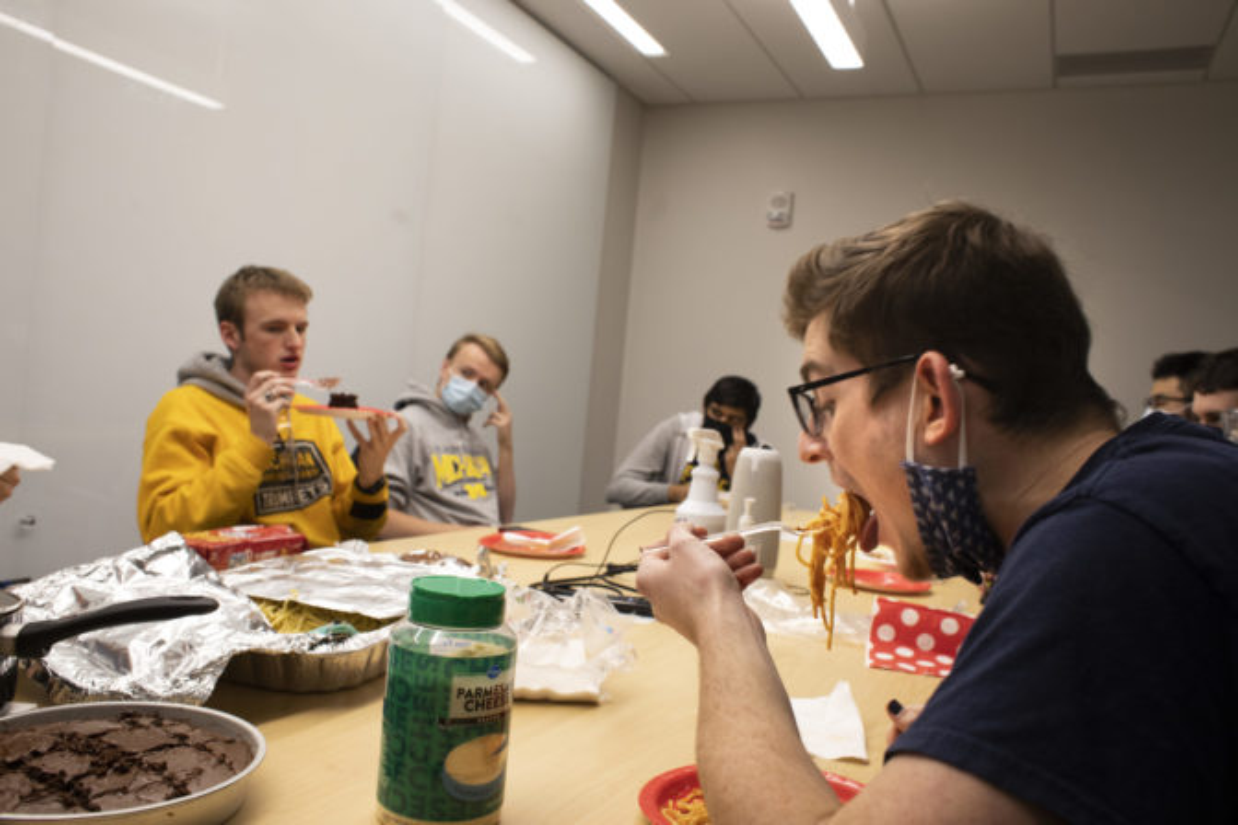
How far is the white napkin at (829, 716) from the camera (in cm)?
115.0
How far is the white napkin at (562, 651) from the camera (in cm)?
127.0
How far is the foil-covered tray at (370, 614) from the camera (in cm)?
122.4
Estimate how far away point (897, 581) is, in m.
2.154
